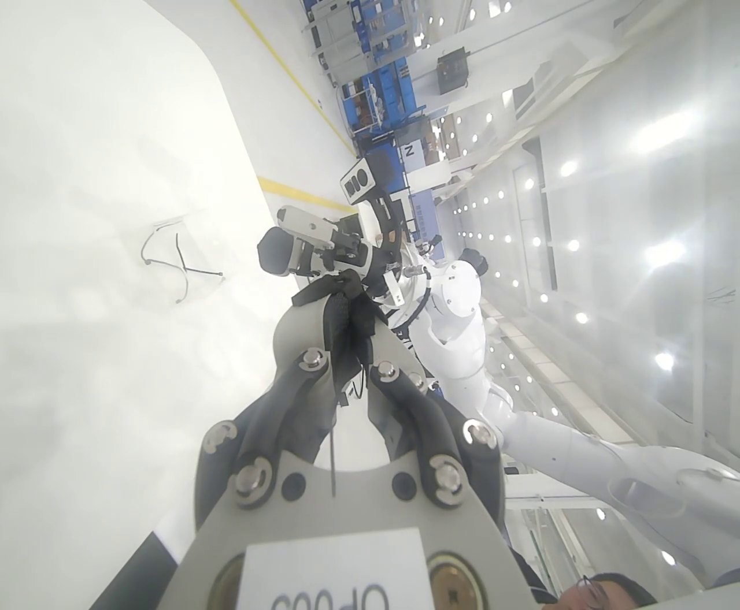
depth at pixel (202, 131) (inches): 17
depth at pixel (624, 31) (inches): 139
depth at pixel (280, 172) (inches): 86
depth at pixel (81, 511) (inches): 8
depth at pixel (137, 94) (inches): 13
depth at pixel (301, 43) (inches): 132
